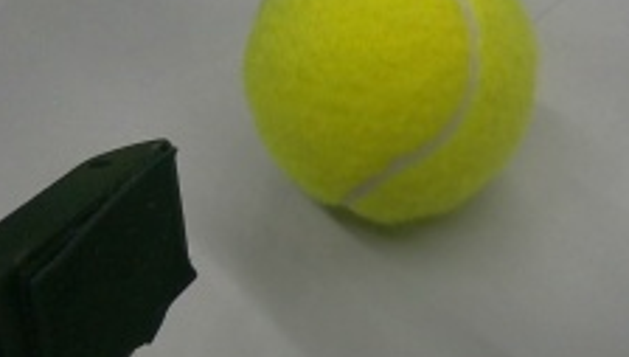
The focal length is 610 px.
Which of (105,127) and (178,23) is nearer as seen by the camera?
(105,127)

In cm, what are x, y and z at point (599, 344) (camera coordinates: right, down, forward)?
(6.2, 3.6, 12.6)

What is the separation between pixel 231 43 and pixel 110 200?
13.9cm

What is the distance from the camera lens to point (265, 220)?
0.160 meters

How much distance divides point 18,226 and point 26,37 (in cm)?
17.0

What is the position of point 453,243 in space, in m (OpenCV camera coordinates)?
(0.034, 0.016, 0.148)

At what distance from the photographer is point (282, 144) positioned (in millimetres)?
129

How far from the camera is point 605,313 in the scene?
0.429ft

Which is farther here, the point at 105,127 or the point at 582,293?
the point at 105,127

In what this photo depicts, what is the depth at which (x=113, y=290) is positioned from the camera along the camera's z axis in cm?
7.9

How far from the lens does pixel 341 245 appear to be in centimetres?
15.2

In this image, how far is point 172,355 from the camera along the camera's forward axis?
0.458 feet

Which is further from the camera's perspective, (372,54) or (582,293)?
(582,293)

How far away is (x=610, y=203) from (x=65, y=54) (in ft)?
0.574

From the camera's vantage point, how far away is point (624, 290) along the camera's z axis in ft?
0.437

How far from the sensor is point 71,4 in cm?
23.2

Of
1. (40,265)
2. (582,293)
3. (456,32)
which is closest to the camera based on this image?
(40,265)

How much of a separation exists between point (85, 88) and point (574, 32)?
0.159m

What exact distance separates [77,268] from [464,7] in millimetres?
79

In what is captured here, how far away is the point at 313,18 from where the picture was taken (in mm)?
117

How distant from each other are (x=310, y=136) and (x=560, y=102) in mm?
93

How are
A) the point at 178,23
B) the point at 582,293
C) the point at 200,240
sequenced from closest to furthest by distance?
the point at 582,293, the point at 200,240, the point at 178,23

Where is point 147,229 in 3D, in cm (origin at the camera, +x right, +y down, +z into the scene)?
(-2.1, 0.6, 8.5)
